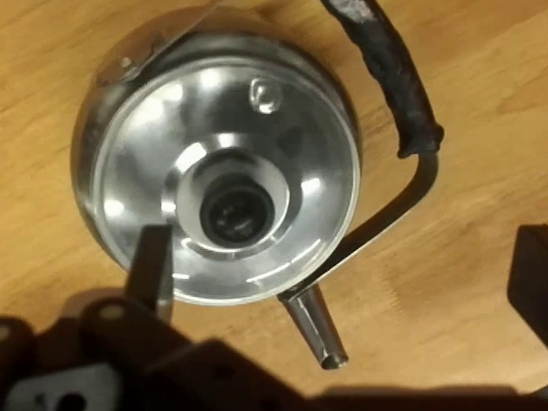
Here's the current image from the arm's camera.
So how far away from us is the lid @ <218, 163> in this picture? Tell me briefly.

The distance from the camera to the lid @ <218, 163> is 0.208m.

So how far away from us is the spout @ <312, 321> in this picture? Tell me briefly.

The distance from the camera to the spout @ <312, 321> is 0.271m.

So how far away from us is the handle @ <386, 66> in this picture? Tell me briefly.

The distance from the camera to the handle @ <386, 66> is 0.229m.

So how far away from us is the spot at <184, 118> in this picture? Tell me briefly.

The distance from the camera to the spot at <184, 118> is 0.206m.

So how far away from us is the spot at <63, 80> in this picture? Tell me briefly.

The distance from the camera to the spot at <63, 80> is 0.270m.

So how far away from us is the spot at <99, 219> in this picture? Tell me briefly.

The distance from the camera to the spot at <99, 219> is 0.223m.

